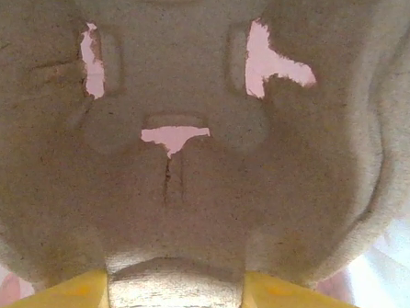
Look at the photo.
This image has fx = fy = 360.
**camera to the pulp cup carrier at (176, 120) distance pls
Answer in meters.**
That's 0.117 meters.

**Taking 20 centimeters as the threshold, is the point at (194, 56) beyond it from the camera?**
No

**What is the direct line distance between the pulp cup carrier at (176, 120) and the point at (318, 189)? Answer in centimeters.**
Around 4.8 centimeters, point to point.

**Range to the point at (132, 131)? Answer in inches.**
4.5 inches from the camera.

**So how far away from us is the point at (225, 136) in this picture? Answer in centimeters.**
Estimated at 11.6 centimeters.

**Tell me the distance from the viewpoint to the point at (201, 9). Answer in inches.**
4.2 inches, roughly.

